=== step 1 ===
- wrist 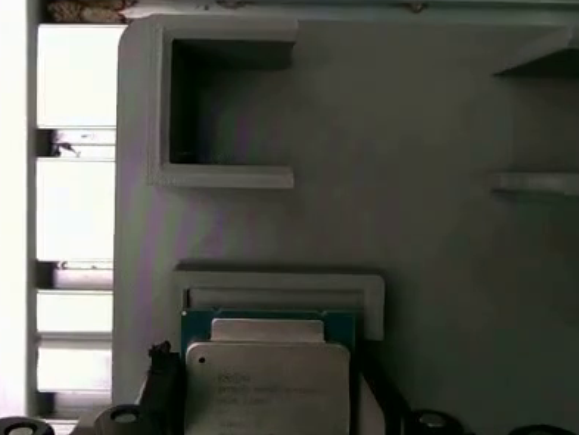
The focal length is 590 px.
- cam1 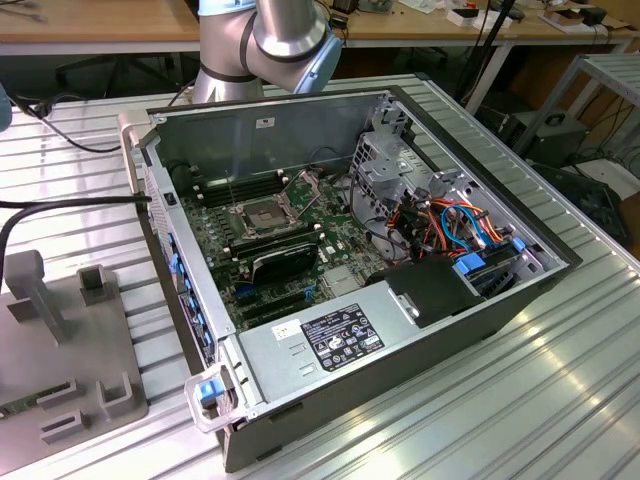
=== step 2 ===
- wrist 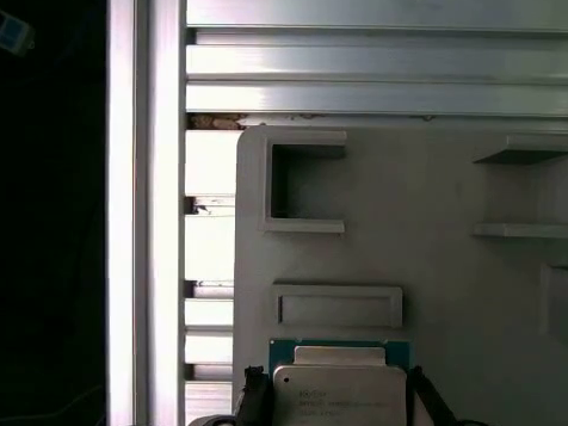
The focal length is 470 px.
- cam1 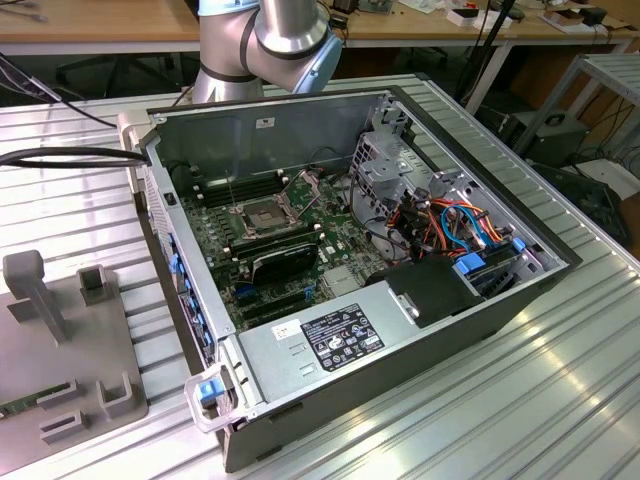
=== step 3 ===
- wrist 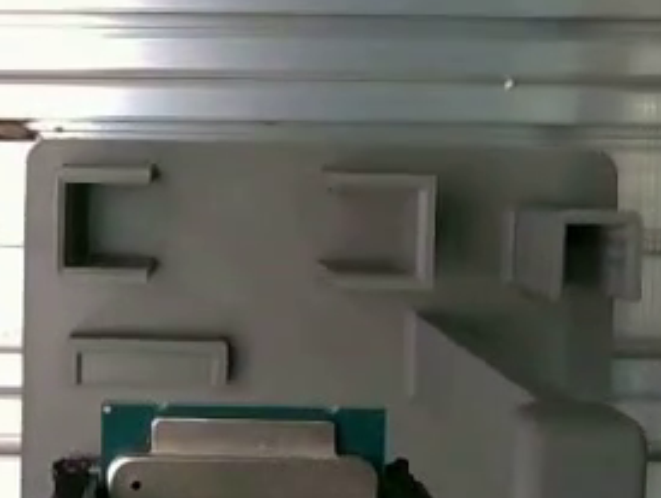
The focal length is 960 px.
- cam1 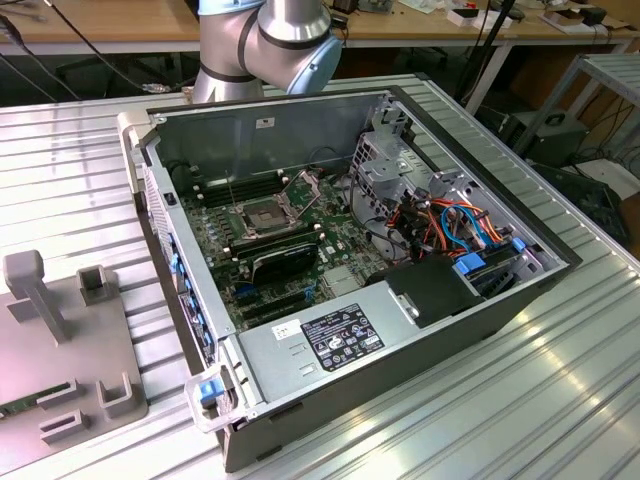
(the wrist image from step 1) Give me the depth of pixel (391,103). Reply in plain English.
Somewhere near 17.0cm.
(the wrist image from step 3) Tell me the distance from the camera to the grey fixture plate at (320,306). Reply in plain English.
Looks like 35.8cm.
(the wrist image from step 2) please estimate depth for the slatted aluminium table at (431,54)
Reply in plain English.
The slatted aluminium table at (431,54) sits about 22.1cm away.
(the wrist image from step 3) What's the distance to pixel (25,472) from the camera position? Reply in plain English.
It's 34.9cm away.
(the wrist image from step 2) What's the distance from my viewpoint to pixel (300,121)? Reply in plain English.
Looks like 22.6cm.
